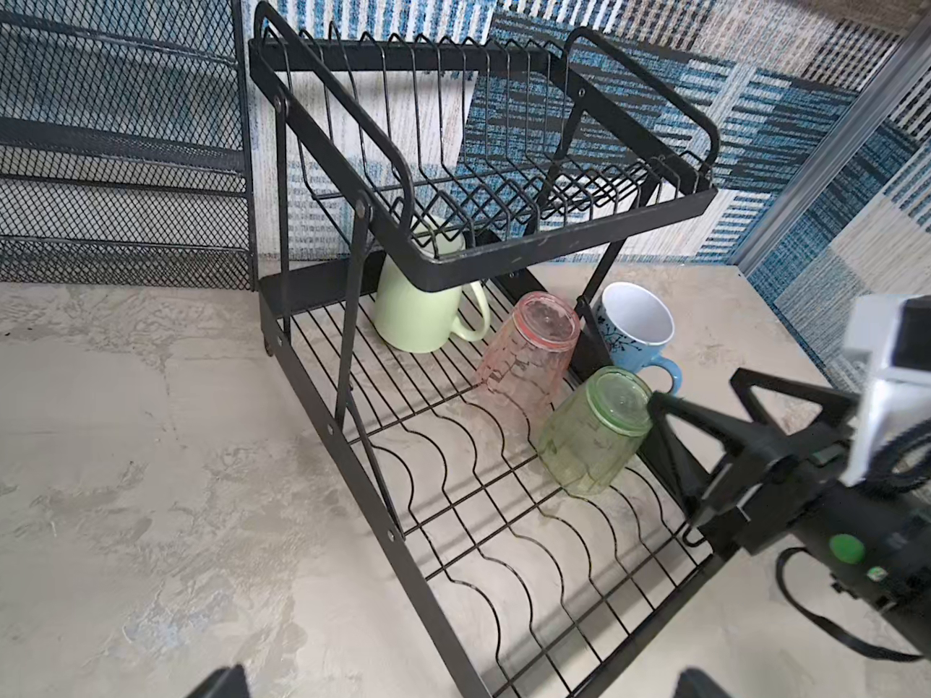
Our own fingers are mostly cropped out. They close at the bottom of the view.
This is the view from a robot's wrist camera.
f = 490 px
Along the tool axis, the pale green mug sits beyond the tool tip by 38.6 cm.
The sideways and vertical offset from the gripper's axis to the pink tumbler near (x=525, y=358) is 5.8 cm to the right and 6.4 cm down.
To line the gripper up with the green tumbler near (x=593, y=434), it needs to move 11.1 cm to the right.
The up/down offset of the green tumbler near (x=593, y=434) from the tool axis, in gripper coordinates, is 10.6 cm down.
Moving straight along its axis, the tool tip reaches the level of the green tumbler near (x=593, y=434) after 29.6 cm.
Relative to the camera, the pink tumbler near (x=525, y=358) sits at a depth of 44.3 cm.
